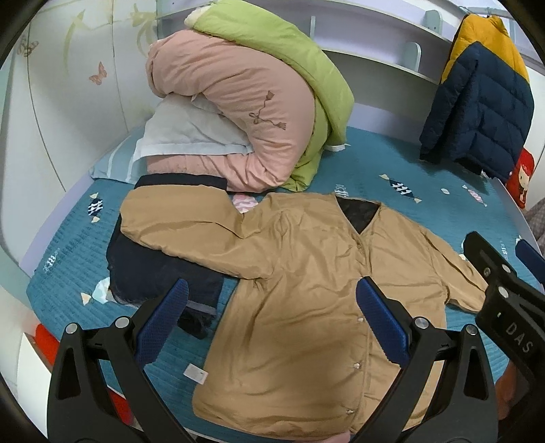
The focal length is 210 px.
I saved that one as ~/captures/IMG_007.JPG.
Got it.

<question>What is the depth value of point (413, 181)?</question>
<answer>Somewhere near 661 mm.</answer>
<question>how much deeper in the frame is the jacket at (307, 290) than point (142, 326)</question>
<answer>Around 299 mm deeper.</answer>
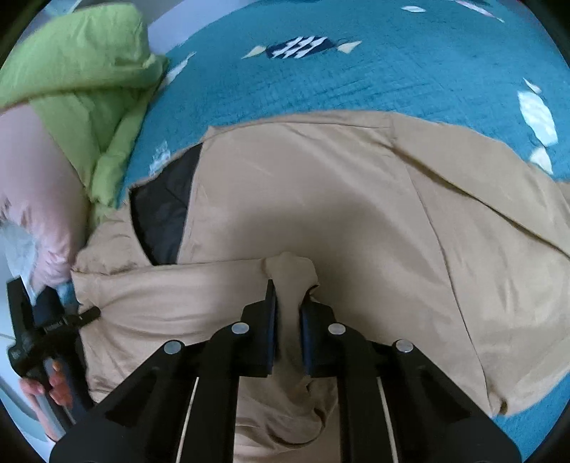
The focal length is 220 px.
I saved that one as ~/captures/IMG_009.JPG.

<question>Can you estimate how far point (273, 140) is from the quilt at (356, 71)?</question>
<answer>Approximately 142 mm.</answer>
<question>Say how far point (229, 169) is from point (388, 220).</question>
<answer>They're about 120 mm apart.</answer>
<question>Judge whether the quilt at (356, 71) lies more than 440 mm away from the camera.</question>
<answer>no</answer>
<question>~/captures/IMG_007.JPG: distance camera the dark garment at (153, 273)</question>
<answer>Close to 317 mm.</answer>
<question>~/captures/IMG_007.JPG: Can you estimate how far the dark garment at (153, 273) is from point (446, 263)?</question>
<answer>660 mm or so.</answer>
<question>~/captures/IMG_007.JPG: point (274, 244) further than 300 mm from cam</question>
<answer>yes</answer>
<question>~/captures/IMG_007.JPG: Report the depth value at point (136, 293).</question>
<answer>About 290 mm.</answer>
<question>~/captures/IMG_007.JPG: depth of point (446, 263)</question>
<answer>Roughly 392 mm from the viewpoint.</answer>
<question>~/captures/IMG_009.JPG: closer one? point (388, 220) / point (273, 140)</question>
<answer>Looks like point (388, 220).</answer>
